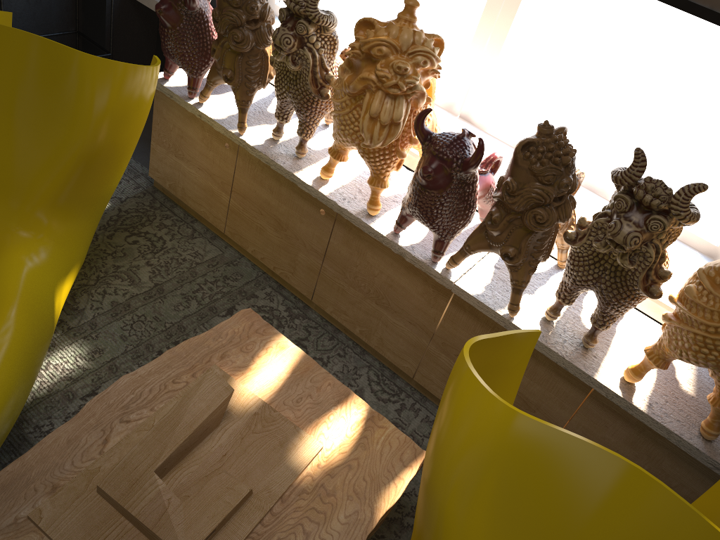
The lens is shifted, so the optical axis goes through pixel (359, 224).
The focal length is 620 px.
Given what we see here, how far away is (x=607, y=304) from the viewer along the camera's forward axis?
1572 millimetres

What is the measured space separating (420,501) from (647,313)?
114cm

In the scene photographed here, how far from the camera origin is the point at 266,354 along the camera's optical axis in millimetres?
1682

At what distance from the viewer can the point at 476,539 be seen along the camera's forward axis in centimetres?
105

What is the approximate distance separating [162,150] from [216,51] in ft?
2.02

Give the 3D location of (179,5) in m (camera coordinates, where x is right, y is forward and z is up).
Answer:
(-0.58, 2.00, 0.71)

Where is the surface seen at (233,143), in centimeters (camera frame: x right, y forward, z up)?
(-44, 218, 29)

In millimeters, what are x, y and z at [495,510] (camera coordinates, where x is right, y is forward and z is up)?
(223, 1026, -471)

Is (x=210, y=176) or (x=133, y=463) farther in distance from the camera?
(x=210, y=176)

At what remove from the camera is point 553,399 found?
1.76 metres

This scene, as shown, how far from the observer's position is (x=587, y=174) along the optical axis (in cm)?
239

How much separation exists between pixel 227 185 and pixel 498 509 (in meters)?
1.57

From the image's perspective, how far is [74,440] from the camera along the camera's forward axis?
135 centimetres

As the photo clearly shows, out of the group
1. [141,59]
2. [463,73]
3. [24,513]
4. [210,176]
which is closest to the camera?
[24,513]

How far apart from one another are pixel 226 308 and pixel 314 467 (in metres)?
0.86

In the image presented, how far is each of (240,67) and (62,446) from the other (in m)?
1.22

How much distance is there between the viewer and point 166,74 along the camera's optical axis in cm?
226

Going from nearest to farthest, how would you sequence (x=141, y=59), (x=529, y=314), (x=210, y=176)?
(x=529, y=314) → (x=210, y=176) → (x=141, y=59)

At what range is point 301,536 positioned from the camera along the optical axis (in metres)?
1.32

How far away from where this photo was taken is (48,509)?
4.00ft

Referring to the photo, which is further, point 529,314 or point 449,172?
point 529,314

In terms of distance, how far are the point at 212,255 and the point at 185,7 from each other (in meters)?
0.90
